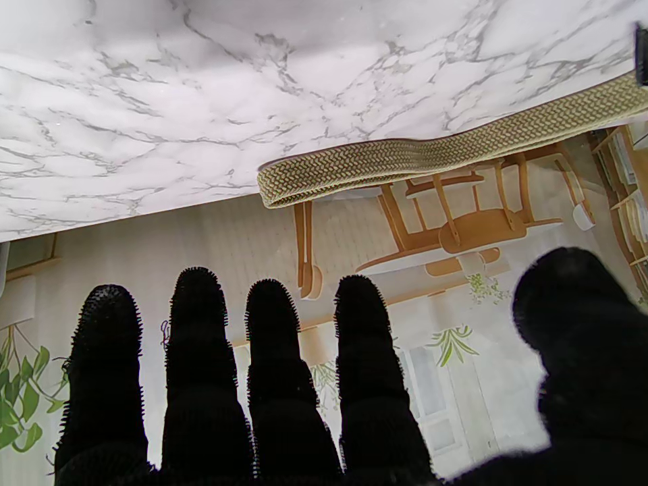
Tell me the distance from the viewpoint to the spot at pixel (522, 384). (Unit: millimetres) 590 mm
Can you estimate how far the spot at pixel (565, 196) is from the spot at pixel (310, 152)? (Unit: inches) 23.0 in
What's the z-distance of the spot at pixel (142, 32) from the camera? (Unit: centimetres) 12.9 cm
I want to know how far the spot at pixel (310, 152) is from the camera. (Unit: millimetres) 333 mm
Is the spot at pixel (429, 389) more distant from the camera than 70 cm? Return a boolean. False
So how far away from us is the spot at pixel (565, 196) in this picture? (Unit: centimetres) 70.9 cm
